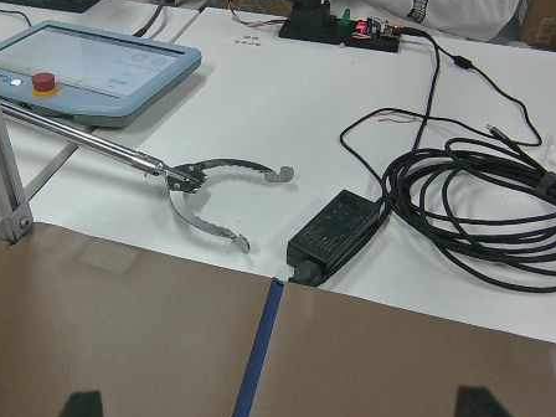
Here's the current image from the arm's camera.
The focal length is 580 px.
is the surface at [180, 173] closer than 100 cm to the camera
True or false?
true

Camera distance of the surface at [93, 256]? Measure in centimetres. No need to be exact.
45

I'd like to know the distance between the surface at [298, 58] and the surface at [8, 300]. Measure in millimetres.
624

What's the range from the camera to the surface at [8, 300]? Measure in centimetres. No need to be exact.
41

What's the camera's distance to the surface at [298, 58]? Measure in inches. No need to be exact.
36

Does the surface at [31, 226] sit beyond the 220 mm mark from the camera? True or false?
true

